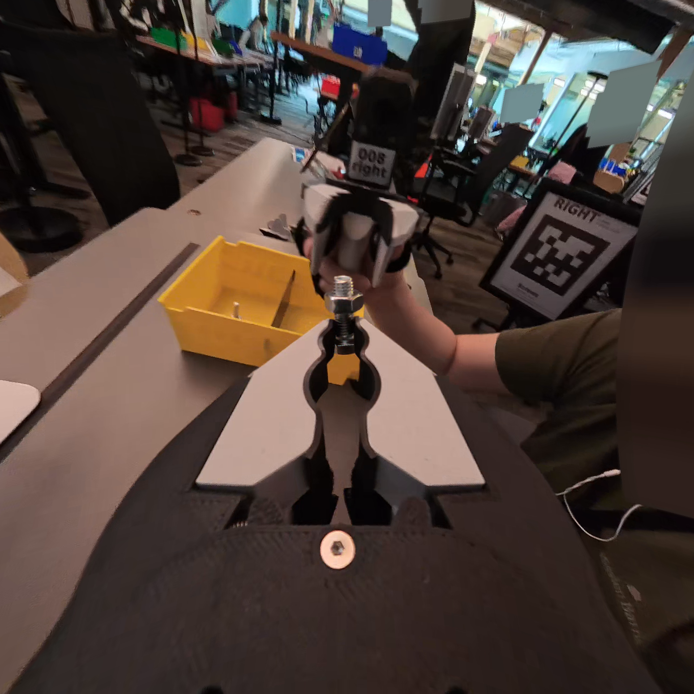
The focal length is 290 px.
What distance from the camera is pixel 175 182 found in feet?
3.58

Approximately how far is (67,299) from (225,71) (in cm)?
463.3

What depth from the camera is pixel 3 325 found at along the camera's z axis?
1.343 feet

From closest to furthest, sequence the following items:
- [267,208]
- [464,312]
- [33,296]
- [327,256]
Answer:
[327,256] → [33,296] → [267,208] → [464,312]

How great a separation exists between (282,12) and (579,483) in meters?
7.05

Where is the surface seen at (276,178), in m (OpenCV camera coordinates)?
(-0.297, -0.708, 1.223)

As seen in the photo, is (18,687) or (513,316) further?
(513,316)

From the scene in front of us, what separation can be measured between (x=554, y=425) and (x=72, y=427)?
0.61 m

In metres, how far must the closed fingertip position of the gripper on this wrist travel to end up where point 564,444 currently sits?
0.40

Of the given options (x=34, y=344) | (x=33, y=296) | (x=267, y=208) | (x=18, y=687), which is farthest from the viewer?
(x=267, y=208)

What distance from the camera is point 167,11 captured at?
295.9 centimetres

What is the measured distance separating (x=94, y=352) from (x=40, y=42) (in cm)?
73.4

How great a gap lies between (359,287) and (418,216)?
0.09 m

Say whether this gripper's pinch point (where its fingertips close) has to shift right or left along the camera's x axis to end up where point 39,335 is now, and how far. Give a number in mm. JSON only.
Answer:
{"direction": "left", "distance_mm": 435}

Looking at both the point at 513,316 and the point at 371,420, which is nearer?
the point at 371,420

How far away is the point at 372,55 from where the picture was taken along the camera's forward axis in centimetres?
148.7

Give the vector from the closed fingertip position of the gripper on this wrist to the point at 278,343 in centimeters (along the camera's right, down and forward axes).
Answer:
(-9.9, 0.9, 26.8)

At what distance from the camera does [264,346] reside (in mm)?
428

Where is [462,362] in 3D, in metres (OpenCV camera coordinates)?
(0.188, 0.024, 0.474)

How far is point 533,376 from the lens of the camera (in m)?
0.41

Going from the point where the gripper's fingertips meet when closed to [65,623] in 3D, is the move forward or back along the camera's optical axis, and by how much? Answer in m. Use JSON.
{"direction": "back", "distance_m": 0.107}

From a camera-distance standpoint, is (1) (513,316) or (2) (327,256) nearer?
(2) (327,256)

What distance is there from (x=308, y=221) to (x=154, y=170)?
1.12 meters

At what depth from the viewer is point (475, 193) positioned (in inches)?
83.00

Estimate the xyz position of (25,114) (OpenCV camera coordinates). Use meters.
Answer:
(-2.838, -2.054, 2.567)

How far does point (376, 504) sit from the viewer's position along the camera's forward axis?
1.205 feet

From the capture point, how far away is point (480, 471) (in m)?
0.07
